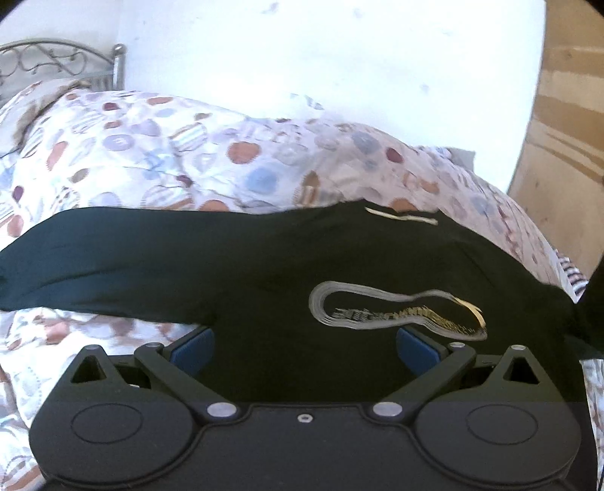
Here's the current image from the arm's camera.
is the camera less than 270 cm away from the white wall at pixel (x=321, y=56)
Write 1 for yes and 0 for no.
Answer:
1
Find which of the spot at (x=346, y=38) and the thin cream strip at pixel (x=402, y=218) lies farther from the camera.
Answer:
spot at (x=346, y=38)
Work out how far the spot at (x=70, y=302) is from the thin cream strip at pixel (x=402, y=218). (in centimeters) Round it. Leave out the unit.
Answer:
49
Measure the straight-line distance from the dark long-sleeved shirt at pixel (x=339, y=272) to the spot at (x=285, y=340). (in centimeters) Round it. Leave out the unit.
Answer:
12
Which one's further back, the bed at pixel (x=150, y=159) or the dark long-sleeved shirt at pixel (x=339, y=272)?
Answer:
bed
How far back from the lens is the spot at (x=127, y=303) (centimeters)? Round it. Leave out the unit.
Answer:
25
